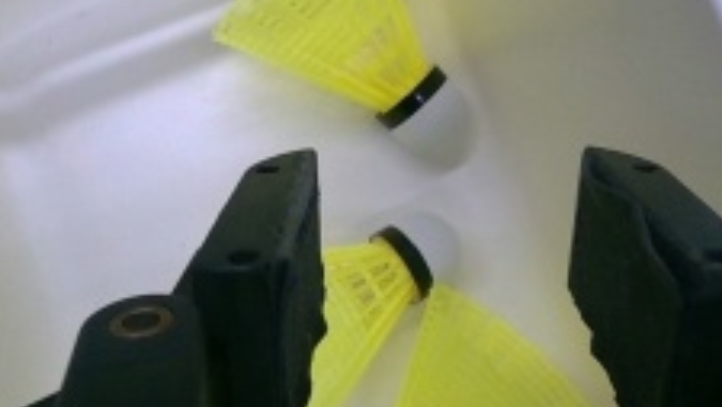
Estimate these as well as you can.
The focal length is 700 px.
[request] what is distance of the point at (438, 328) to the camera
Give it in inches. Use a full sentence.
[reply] In camera coordinates, the point at (438, 328) has a depth of 8.8 inches.
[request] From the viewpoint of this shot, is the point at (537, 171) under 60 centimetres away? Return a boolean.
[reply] True
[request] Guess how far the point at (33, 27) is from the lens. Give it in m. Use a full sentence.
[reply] In this image, the depth of the point at (33, 27) is roughly 0.252 metres.
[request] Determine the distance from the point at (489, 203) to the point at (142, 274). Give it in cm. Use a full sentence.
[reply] Measured in 3D, the distance from the point at (489, 203) to the point at (142, 274) is 12.3 centimetres.
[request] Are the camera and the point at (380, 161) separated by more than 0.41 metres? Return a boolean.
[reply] False
